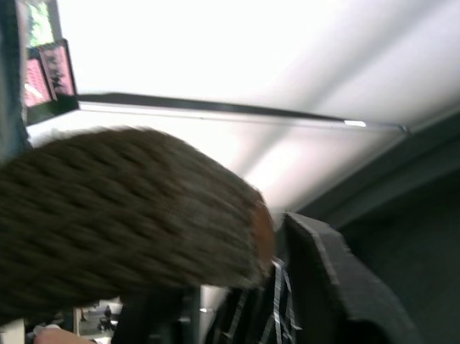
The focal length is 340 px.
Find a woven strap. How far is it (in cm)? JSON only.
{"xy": [108, 213], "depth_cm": 6.2}
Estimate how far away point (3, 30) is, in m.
0.396
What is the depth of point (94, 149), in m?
0.068
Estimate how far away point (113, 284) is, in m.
0.063
